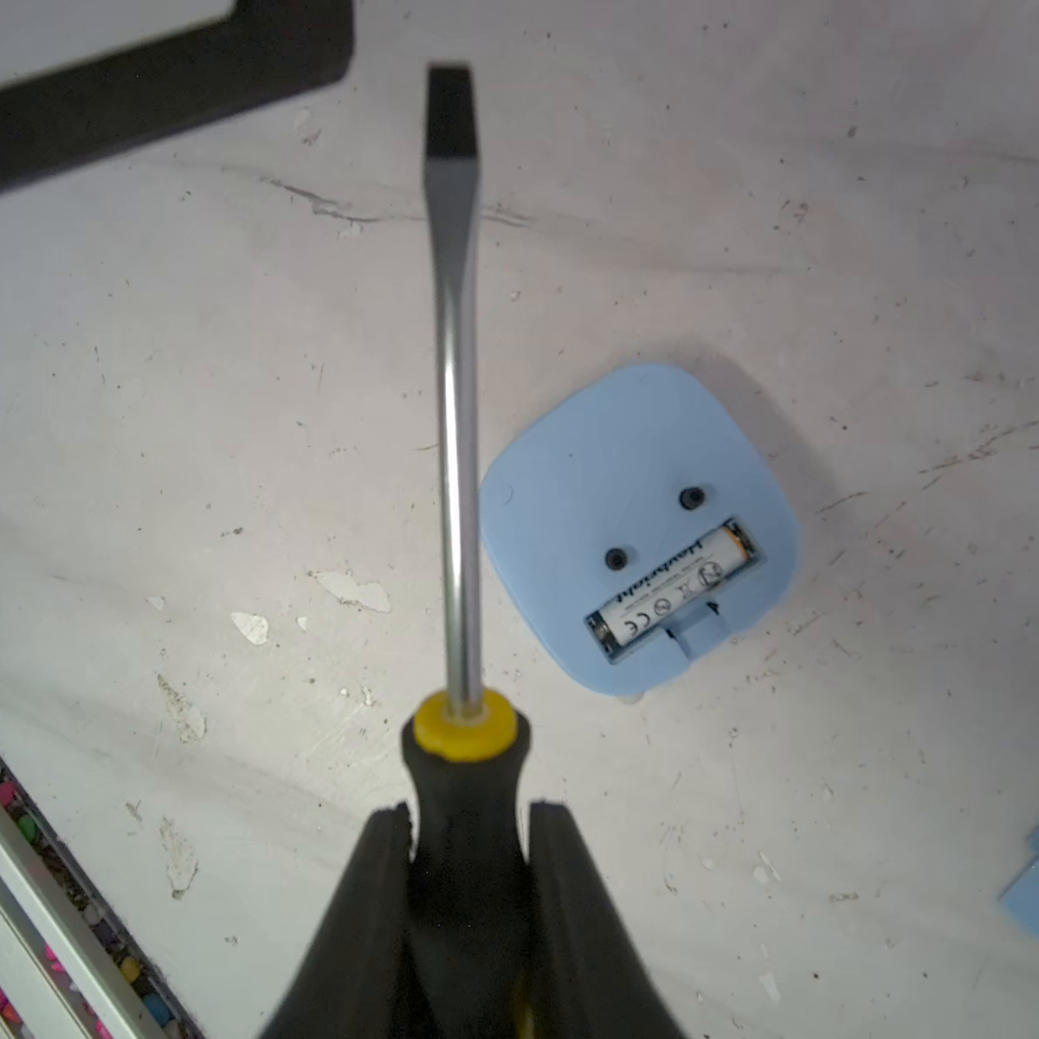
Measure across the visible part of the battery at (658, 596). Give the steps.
Real size ≈ 5.6 cm
Edge pixels: (598, 640), (746, 535)
Size in pixels = √((746 − 598)² + (640 − 535)²) = 181 px
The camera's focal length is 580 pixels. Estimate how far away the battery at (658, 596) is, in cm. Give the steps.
Distance from the camera = focal length × real size ÷ size in pixels = 580 × 5.6 ÷ 181 = 17.9 cm
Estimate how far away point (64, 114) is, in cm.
7.6
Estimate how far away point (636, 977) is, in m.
0.063
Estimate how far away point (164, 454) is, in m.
0.261
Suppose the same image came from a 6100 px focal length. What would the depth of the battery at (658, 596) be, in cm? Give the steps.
Distance from the camera = focal length × real size ÷ size in pixels = 6100 × 5.6 ÷ 181 = 188.7 cm
